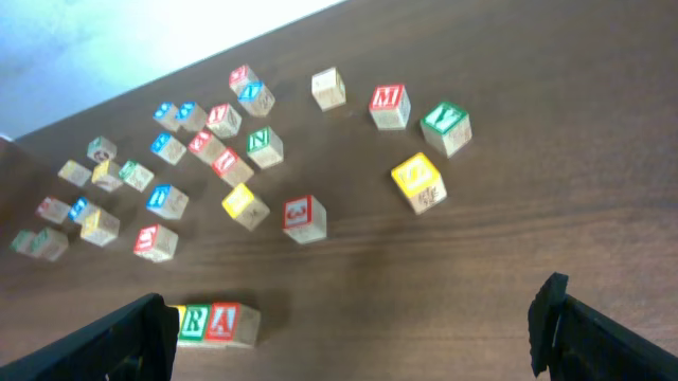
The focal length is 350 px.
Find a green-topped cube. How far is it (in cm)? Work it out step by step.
Pixel: (265, 143)
Endpoints: (257, 130), (272, 165)
Span in pixels = √((272 − 257)² + (165 − 130)²) = 38 px
Real span ≈ 4.3 cm
Distance = focal length × real span / span in pixels = 350 × 4.3 / 38 = 39.6 cm
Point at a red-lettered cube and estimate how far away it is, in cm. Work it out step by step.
Pixel: (206, 146)
Endpoints: (197, 157), (215, 136)
Span in pixels = √((215 − 197)² + (157 − 136)²) = 28 px
Real span ≈ 3.4 cm
Distance = focal length × real span / span in pixels = 350 × 3.4 / 28 = 42.5 cm
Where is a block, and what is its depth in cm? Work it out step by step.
Pixel: (415, 175)
Endpoints: (406, 161), (435, 205)
Span in pixels = √((435 − 406)² + (205 − 161)²) = 53 px
Real span ≈ 4.4 cm
Distance = focal length × real span / span in pixels = 350 × 4.4 / 53 = 29.1 cm
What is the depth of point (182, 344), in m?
0.298
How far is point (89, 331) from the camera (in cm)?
6.8
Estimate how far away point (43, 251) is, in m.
0.482
